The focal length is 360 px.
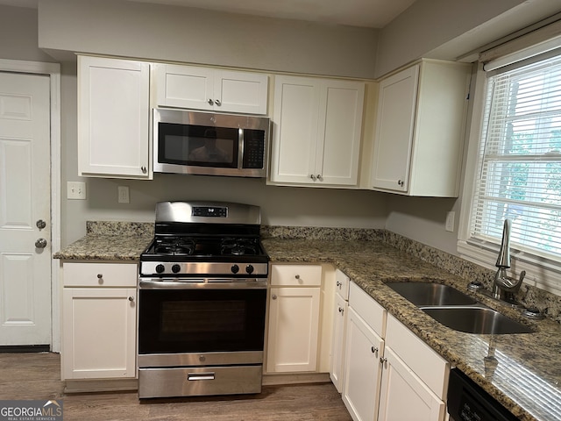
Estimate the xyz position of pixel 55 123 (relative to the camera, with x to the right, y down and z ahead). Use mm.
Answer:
(-1571, -609, 2514)

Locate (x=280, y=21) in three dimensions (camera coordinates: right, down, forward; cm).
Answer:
(0, -124, 236)

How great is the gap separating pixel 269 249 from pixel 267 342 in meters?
0.60

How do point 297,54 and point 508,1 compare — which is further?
point 297,54

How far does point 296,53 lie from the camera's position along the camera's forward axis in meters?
2.40

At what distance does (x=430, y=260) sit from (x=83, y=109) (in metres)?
2.37

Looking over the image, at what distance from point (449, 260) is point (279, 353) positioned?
121 cm

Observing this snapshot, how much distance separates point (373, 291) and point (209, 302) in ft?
3.23

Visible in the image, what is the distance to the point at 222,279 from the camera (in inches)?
84.8

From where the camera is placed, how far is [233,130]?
231cm

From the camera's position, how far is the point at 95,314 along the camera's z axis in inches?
84.0

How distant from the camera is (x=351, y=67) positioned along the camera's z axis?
2473mm

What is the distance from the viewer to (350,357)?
2047 millimetres

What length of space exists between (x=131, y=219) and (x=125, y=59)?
110cm

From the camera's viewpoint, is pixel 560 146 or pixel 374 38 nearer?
pixel 560 146

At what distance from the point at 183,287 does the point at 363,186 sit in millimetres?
1414

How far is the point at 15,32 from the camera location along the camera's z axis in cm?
242

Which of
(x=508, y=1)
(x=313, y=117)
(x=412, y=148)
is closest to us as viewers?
(x=508, y=1)

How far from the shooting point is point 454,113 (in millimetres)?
2053

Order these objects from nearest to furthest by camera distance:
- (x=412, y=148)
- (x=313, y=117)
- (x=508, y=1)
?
1. (x=508, y=1)
2. (x=412, y=148)
3. (x=313, y=117)

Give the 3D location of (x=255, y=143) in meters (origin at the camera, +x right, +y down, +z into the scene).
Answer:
(-0.16, -0.44, 2.34)

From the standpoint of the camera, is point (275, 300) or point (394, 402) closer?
point (394, 402)

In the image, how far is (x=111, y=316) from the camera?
2141 mm
